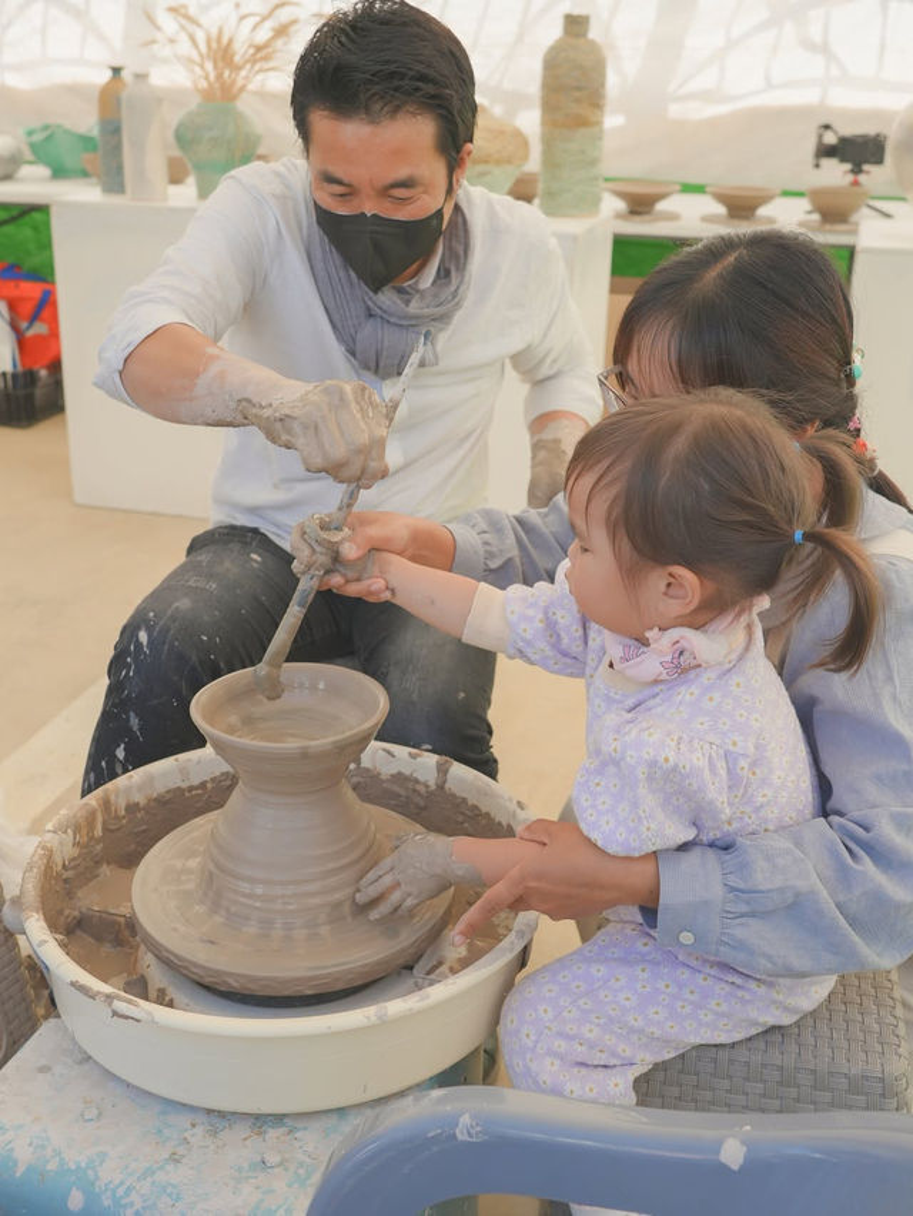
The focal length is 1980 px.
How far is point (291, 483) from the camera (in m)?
2.527
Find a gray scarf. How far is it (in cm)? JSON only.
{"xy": [391, 306], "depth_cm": 245.2}
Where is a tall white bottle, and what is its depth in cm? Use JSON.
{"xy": [144, 142], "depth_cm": 375.0}
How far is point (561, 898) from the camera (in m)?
1.973
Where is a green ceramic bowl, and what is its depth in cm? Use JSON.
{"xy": [60, 147], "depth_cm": 453.0}
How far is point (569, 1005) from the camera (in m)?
1.989
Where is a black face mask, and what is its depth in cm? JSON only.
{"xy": [380, 241], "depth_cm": 239.2}
